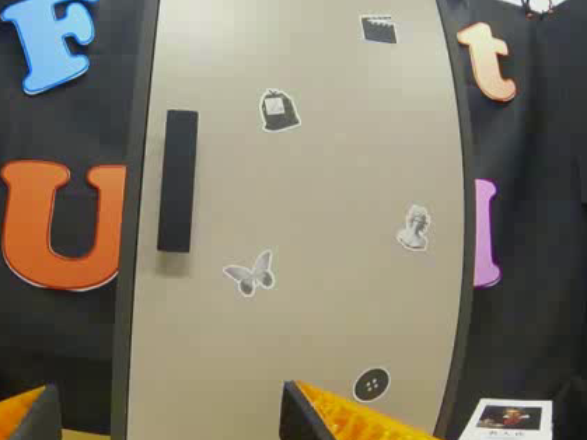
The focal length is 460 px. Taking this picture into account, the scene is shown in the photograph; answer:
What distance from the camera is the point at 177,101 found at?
0.425 m

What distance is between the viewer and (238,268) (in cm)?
42.9

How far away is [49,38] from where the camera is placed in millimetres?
862

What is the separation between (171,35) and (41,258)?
59.7 cm

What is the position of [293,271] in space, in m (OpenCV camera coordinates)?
(0.001, 0.057, 0.444)

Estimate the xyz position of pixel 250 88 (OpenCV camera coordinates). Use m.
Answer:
(-0.041, -0.154, 0.445)

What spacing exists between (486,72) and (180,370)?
114.2 cm

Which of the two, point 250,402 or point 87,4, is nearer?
point 250,402

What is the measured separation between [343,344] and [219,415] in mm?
151

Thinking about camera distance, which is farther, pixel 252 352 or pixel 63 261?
pixel 63 261

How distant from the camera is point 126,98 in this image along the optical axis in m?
0.885

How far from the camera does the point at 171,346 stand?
40.5 cm

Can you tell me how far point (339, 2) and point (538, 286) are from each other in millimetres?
944

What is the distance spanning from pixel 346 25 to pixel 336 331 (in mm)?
385

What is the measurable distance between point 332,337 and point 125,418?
8.99 inches

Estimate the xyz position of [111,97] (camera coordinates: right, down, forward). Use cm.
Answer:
(-38.7, -30.4, 87.8)

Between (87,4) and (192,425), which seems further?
(87,4)

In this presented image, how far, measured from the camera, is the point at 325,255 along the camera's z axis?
0.454 meters

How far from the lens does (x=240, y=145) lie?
438 mm

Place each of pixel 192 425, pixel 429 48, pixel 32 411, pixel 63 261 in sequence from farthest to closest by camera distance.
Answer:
pixel 63 261 > pixel 429 48 > pixel 192 425 > pixel 32 411

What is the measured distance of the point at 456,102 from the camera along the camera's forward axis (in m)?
0.507

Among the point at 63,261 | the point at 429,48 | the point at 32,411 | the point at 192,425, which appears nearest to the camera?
the point at 32,411

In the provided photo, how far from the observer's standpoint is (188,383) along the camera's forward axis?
1.332ft
